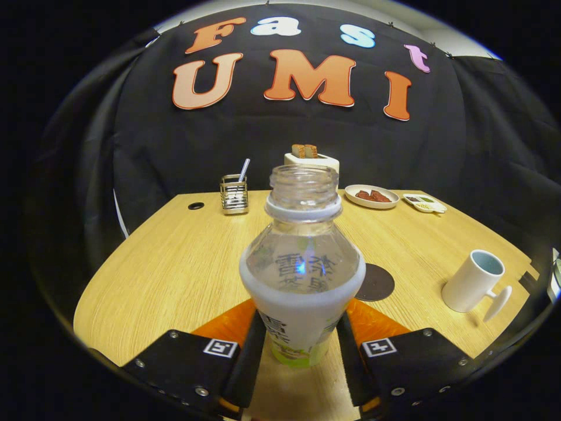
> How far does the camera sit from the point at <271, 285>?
About 78 mm.
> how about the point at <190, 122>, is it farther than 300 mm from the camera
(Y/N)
Y
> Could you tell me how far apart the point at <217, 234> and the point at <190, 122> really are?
Roughly 561 mm.
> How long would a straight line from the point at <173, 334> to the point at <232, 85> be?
approx 825 mm
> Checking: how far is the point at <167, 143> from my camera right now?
Around 661 mm.
